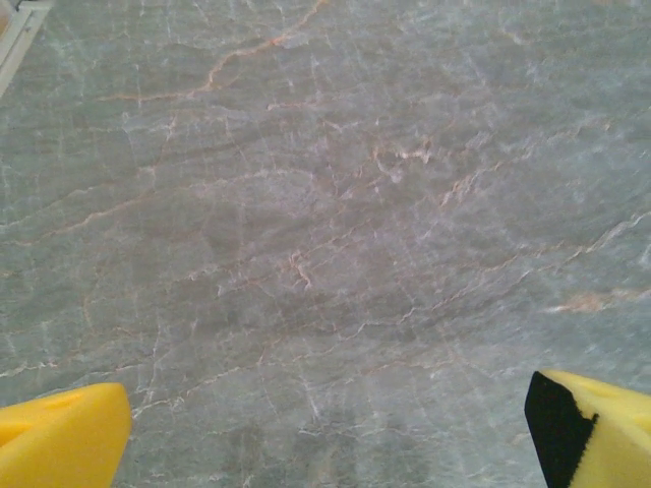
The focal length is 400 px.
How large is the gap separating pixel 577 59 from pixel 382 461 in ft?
1.005

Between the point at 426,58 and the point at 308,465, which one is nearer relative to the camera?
the point at 308,465

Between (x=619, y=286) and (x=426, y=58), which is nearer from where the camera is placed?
(x=619, y=286)

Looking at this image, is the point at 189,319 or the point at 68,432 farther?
the point at 189,319

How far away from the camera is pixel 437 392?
7.68 inches

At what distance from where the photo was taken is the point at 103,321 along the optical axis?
0.213 meters

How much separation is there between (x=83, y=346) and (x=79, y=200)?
0.092 metres

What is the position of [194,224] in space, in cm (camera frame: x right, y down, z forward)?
(-7.5, -1.2, 23.7)

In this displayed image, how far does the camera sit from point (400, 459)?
7.20 inches

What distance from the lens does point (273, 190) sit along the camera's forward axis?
0.246 metres

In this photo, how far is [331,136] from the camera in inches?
10.38

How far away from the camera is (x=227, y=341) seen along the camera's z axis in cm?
20.7

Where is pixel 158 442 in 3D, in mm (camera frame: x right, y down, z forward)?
(-77, 93, 187)

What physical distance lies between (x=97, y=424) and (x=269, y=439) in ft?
0.396

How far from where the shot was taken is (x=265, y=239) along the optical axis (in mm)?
232

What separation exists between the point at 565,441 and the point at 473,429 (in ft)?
0.387

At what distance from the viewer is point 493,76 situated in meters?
0.286

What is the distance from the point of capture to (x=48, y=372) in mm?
202

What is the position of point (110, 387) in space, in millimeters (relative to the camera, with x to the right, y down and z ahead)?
(-46, 31, 87)

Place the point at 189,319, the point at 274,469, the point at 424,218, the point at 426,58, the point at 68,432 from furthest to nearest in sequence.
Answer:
the point at 426,58 > the point at 424,218 > the point at 189,319 > the point at 274,469 > the point at 68,432

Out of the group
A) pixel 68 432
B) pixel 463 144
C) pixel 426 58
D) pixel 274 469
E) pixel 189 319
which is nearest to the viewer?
pixel 68 432

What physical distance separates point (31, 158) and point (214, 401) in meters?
0.203

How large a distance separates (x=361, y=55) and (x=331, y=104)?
0.177 feet
